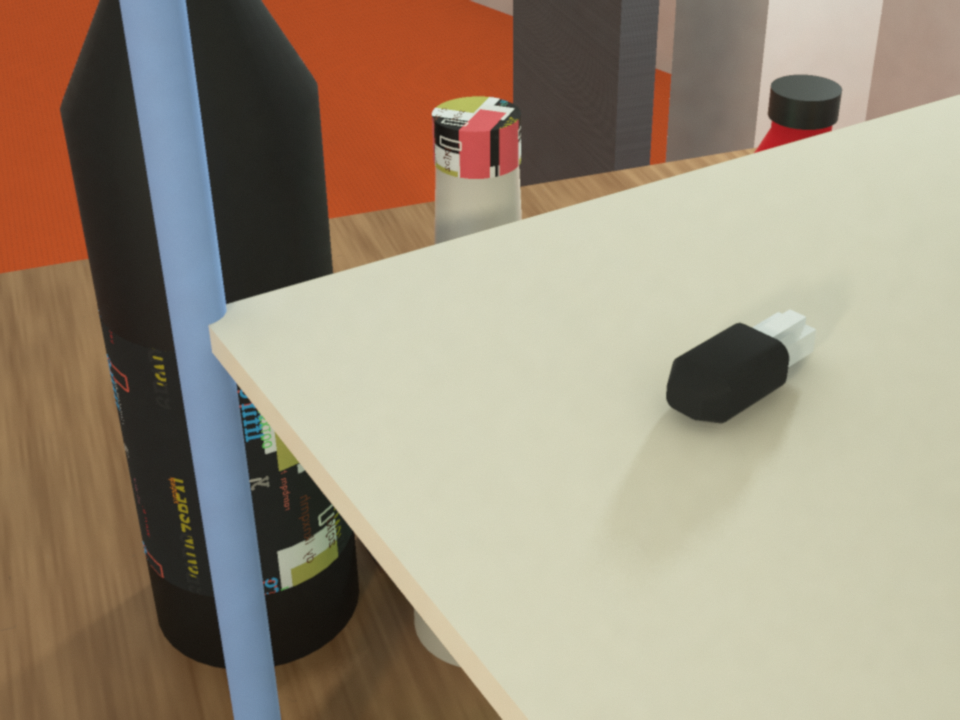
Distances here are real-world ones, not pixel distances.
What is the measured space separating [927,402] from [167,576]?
0.328 m

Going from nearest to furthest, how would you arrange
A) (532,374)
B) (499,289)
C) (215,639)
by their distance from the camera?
(532,374), (499,289), (215,639)

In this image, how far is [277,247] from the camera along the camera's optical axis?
0.471 metres

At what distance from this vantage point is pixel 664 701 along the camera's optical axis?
25.3 cm

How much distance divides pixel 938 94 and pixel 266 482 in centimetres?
270.5

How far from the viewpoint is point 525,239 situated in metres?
0.404

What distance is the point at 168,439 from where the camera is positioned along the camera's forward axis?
504 millimetres

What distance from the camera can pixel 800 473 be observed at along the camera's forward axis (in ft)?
1.014

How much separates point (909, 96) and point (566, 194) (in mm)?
2282

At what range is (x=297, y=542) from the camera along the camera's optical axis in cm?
53.8

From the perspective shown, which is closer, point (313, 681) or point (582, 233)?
point (582, 233)

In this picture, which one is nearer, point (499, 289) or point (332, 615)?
point (499, 289)

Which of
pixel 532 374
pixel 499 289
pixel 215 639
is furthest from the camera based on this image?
pixel 215 639

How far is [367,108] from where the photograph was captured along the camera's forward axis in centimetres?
334.0

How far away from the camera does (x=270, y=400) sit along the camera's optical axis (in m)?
0.336

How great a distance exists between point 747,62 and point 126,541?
1408mm

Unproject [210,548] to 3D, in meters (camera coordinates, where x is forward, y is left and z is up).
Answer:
(0.410, 0.081, -0.056)

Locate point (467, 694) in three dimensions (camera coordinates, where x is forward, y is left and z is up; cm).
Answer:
(55.2, 0.5, -13.4)

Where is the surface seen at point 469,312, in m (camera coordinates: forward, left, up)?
(0.370, 0.003, 0.013)

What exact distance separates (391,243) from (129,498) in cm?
27.9

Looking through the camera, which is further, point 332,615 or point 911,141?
point 332,615

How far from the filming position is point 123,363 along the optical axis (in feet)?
1.630

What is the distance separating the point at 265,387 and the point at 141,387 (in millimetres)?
170
